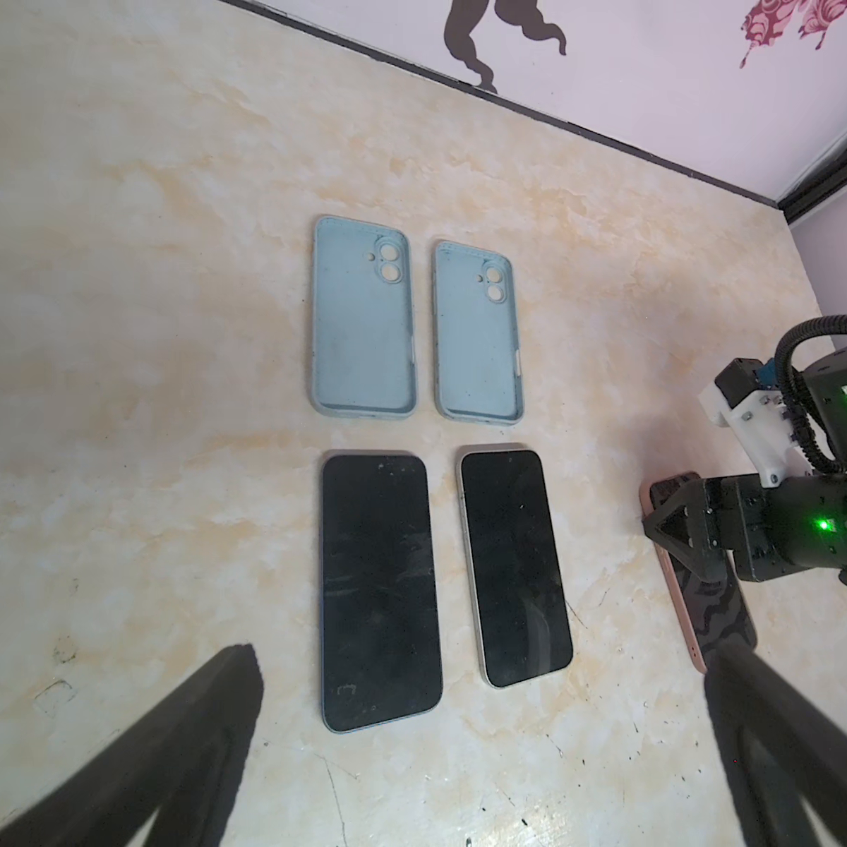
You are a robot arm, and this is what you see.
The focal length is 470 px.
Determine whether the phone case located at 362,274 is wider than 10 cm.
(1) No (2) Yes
1
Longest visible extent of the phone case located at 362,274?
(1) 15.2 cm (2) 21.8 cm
1
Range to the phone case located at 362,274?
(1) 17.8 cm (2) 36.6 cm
2
